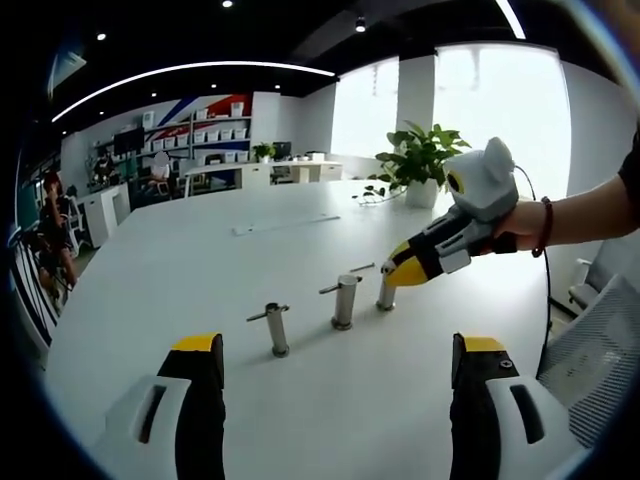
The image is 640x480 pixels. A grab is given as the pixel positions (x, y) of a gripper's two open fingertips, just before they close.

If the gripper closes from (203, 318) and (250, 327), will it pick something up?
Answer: No

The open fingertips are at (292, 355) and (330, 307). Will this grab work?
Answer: No

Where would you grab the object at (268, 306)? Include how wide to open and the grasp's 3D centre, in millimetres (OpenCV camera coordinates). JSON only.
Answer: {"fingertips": [[248, 355], [293, 310]], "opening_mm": 71, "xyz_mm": [-56, 81, 179]}

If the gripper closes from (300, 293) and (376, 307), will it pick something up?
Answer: Yes

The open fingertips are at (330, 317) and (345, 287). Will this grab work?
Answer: Yes

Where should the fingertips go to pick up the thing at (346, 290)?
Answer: [[305, 308], [374, 292]]

